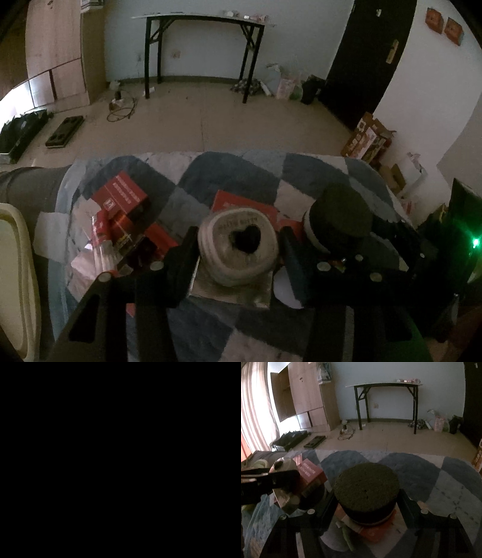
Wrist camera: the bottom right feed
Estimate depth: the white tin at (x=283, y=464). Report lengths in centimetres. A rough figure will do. about 13 centimetres
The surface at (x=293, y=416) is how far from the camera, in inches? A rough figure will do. about 74 inches
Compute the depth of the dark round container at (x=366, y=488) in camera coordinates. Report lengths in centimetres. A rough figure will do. about 10 centimetres
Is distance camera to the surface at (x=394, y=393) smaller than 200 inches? yes
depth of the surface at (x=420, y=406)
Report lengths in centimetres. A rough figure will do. about 153 centimetres
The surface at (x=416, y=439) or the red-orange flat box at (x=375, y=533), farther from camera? the surface at (x=416, y=439)
